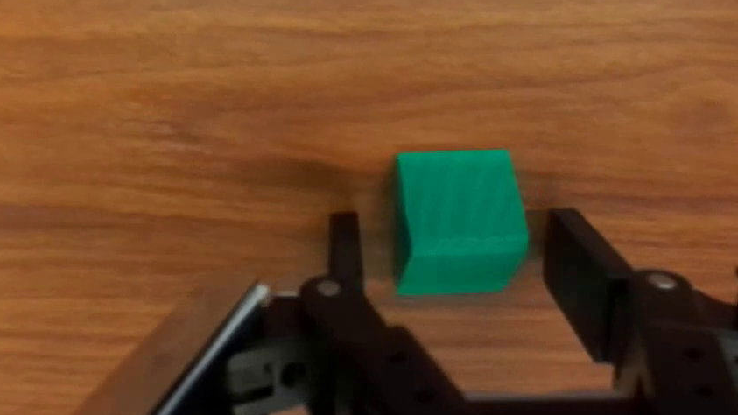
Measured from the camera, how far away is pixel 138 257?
0.178 metres

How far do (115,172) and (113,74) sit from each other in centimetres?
2.6

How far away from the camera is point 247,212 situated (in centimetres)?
17.6

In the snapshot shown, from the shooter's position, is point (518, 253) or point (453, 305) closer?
point (518, 253)

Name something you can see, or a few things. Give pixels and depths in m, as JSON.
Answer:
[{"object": "bench", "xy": [143, 84], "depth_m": 0.167}, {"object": "green triangle", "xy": [462, 214], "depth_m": 0.159}]

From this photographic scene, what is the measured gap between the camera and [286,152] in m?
0.173

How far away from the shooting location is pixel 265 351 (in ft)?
0.375

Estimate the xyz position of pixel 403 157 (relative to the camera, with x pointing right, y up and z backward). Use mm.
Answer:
(9, 13, -168)

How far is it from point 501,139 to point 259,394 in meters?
0.096

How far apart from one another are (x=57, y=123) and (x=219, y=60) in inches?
1.83

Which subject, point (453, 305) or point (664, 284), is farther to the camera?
point (453, 305)

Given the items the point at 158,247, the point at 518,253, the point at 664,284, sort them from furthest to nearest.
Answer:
the point at 158,247 > the point at 518,253 > the point at 664,284

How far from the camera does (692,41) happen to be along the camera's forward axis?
6.75 inches

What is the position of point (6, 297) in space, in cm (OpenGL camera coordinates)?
(-10.2, -2.5, -18.0)

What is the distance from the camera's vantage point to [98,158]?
0.171m

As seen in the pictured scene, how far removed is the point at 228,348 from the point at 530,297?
4.15 inches

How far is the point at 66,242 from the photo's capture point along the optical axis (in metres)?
0.177

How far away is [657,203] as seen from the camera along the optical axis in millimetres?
184
